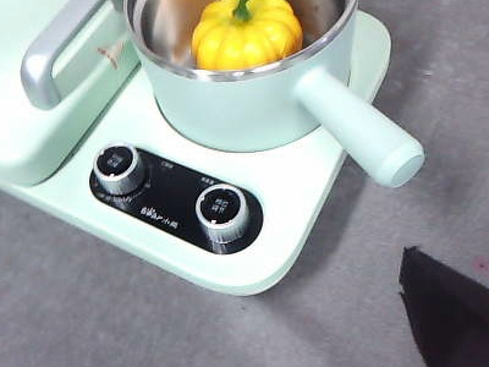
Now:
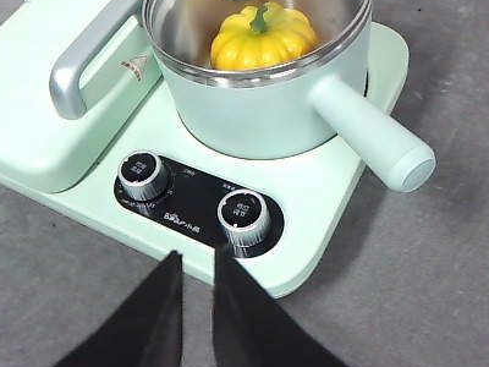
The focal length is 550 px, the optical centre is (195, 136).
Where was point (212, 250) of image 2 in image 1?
[190, 246]
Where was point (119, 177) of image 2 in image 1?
[94, 171]
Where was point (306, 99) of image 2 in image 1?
[291, 92]
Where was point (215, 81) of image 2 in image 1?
[196, 74]
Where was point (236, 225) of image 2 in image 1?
[215, 222]
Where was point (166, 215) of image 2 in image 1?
[144, 210]
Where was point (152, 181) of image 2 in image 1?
[129, 175]
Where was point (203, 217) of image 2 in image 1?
[181, 211]
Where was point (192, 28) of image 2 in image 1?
[171, 14]
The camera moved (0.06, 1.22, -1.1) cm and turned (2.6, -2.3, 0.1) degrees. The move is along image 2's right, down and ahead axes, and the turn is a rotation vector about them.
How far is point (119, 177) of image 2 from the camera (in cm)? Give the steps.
Match in image 1: (94, 171)
Lens distortion: small
With the camera's turn undone = (94, 171) rotated by (-2.6, 2.3, -0.1) degrees = (116, 196)
Parallax in y = 196 - 177 = 19 px
Pixels from centre = 196 - 136 = 60 px
Depth = (focal length × move down - pixels from centre × move ahead) / parallax = (550 × 1.22 - 60 × (-1.1)) / 19 = (671 - (-66)) / 19 = 737 / 19 = 38.8 cm
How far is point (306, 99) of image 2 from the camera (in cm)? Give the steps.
Match in image 1: (291, 92)
Lens distortion: small
With the camera's turn undone = (291, 92) rotated by (-2.6, 2.3, -0.1) degrees = (314, 117)
Parallax in y = 117 - 99 = 18 px
Pixels from centre = 117 - 136 = -19 px
Depth = (focal length × move down - pixels from centre × move ahead) / parallax = (550 × 1.22 - (-19) × (-1.1)) / 18 = (671 - 20.9) / 18 = 650.1 / 18 = 36.1 cm
